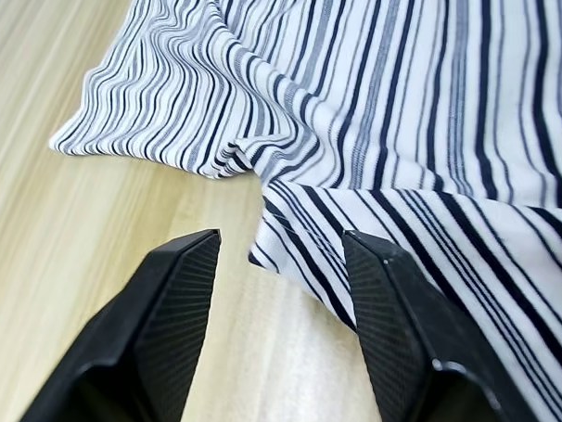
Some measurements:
[request] Verify: the point at (386,200) has smaller depth from the camera than the point at (87,51). Return a boolean.
[reply] true
[request] What distance separates the point at (196,185) from the camera, in mm? Use a full sentence.
[reply] The camera sees the point at (196,185) at a depth of 179 millimeters.
[request] Which lies at a shorter distance from the camera: the point at (297,250) or the point at (67,318)? Use a full sentence.
[reply] In the depth comparison of the point at (297,250) and the point at (67,318), the closer one is the point at (297,250).
